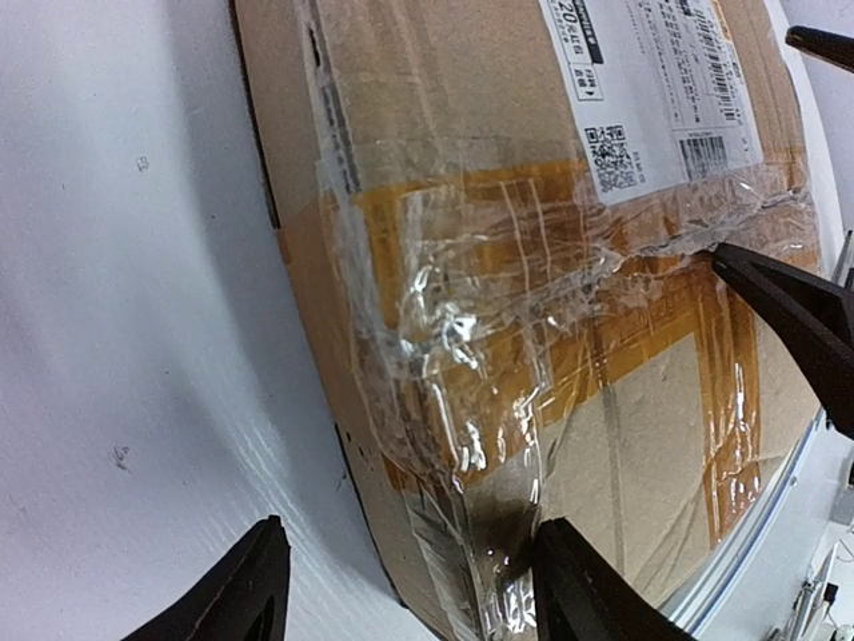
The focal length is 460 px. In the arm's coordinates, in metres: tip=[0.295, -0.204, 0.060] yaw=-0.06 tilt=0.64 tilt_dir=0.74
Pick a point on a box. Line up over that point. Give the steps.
Box: at (505, 176)
Spot straight below the gripper: (400, 536)
Offset right in the image ≈ 0.011 m
Offset up in the image ≈ 0.080 m
Image right, in the arm's axes = (cos(yaw), sin(yaw)) = (cos(-0.06), sin(-0.06)) = (0.998, -0.060)
Image up, in the arm's axes = (-sin(yaw), cos(yaw)) = (0.060, 0.998)
Move = offset right × image right + offset up × image up = 0.011 × (0.998, -0.060) + 0.080 × (0.060, 0.998) = (0.016, 0.079) m
Goal = tip + move = (0.295, -0.204) + (0.016, 0.079) = (0.311, -0.125) m
Length of the move = √(0.016² + 0.079²) = 0.081 m
Lined up to begin with (within 0.02 m)? 0.081 ≥ 0.02, so no
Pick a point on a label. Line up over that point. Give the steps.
Label: at (657, 87)
Spot straight below the gripper: (400, 536)
Offset right in the image ≈ 0.071 m
Offset up in the image ≈ 0.119 m
Image right, in the arm's axes = (cos(yaw), sin(yaw)) = (cos(-0.06), sin(-0.06)) = (0.998, -0.060)
Image up, in the arm's axes = (-sin(yaw), cos(yaw)) = (0.060, 0.998)
Move = offset right × image right + offset up × image up = 0.071 × (0.998, -0.060) + 0.119 × (0.060, 0.998) = (0.078, 0.115) m
Goal = tip + move = (0.295, -0.204) + (0.078, 0.115) = (0.373, -0.089) m
Length of the move = √(0.078² + 0.115²) = 0.139 m
Lined up to begin with (within 0.02 m)? 0.139 ≥ 0.02, so no
